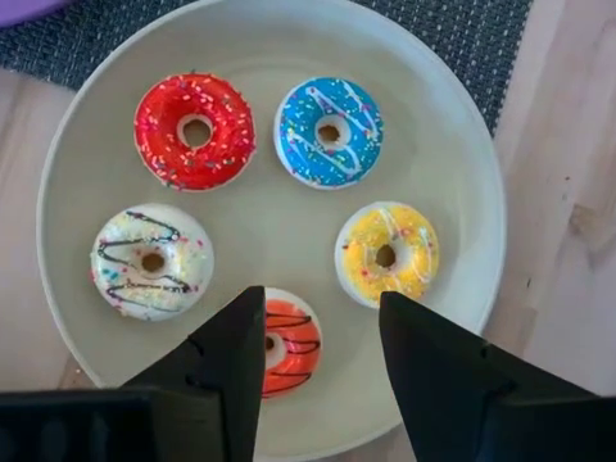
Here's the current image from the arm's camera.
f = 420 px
Q: If a sheet slid horizontally across the camera's lens and covered the orange donut seen at x=291, y=325 before the white donut seen at x=152, y=256, which side did it come in from, left or right?
A: right
Q: If the photo is trimmed a little at a time from the bottom, which of the orange donut seen at x=291, y=325 or the small red donut seen at x=191, y=96 gets cut off first?
A: the orange donut
Q: Is the list [the small red donut seen at x=191, y=96, the orange donut seen at x=291, y=325] already sorted by image x from largest to smallest, with x growing rightward?
A: no
Q: Which side border of the image, left or right, has more space between it and the small red donut seen at x=191, y=96?
A: right
Q: Which of the white donut seen at x=152, y=256 or the small red donut seen at x=191, y=96 sits with a smaller gap to the image's lower border?
A: the white donut
Q: In a left-to-right mirrored copy of this picture, which half holds the white donut seen at x=152, y=256: right or left?
A: right
